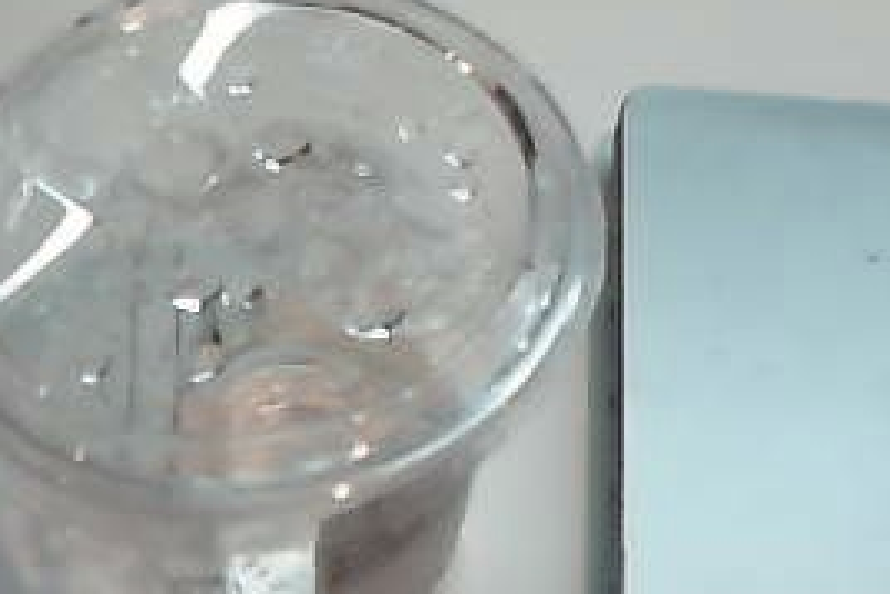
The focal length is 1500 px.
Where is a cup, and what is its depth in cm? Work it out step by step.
Pixel: (264, 243)
Edge pixels: (41, 522), (492, 44)
Apparent size = sqrt((492 - 41)^2 + (522 - 44)^2) = 657 px
Physical size: about 9.2 cm
Depth = focal length * physical size / apparent size = 1500 * 9.2 / 657 = 21.0 cm
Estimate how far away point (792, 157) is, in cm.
34.0
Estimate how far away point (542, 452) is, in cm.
30.9
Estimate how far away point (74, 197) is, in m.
0.203
